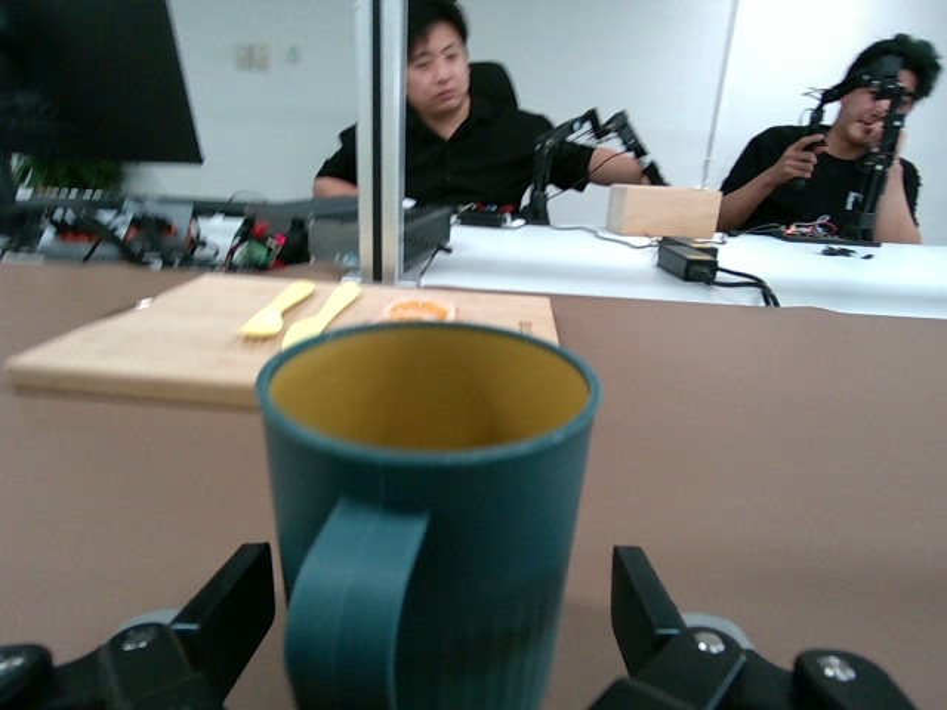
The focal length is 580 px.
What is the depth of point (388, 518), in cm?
10.2
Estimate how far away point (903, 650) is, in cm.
18.7
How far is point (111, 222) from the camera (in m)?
0.70
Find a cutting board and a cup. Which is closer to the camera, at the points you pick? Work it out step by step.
Cutting board: at (179, 348), depth ≈ 36.7 cm
Cup: at (438, 440), depth ≈ 17.9 cm
Depths: 17.9 < 36.7
Closer to the camera: cup
